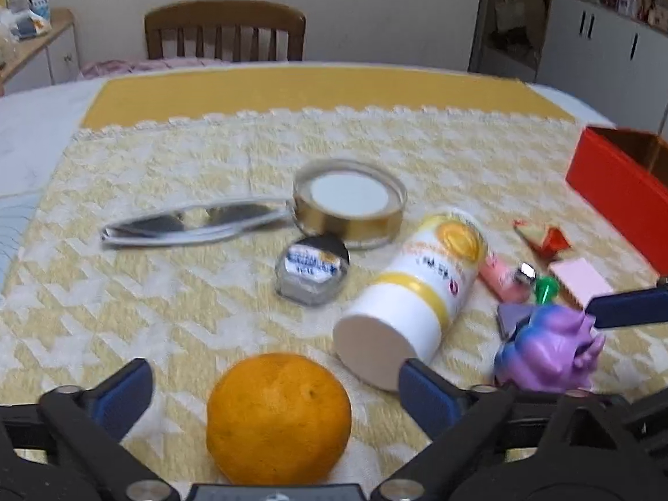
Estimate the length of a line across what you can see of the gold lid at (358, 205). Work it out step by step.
Real size ≈ 7.3 cm
Edge pixels: (293, 190), (402, 216)
Size in the image = √((402 - 293)² + (216 - 190)²) = 112 px
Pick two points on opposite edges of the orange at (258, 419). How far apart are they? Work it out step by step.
Real size ≈ 4.9 cm
Edge pixels: (207, 419), (351, 419)
Size in the image = 351 - 207 = 144 px
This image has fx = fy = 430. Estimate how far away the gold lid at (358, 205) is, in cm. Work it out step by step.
Depth = focal length × real size / size in the image = 430 × 7.3 / 112 = 28.0 cm
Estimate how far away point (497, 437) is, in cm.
8.0
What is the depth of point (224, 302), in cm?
23.7
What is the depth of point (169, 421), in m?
0.180
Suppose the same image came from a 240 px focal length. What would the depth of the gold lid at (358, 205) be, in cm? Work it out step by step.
Depth = focal length × real size / size in the image = 240 × 7.3 / 112 = 15.6 cm
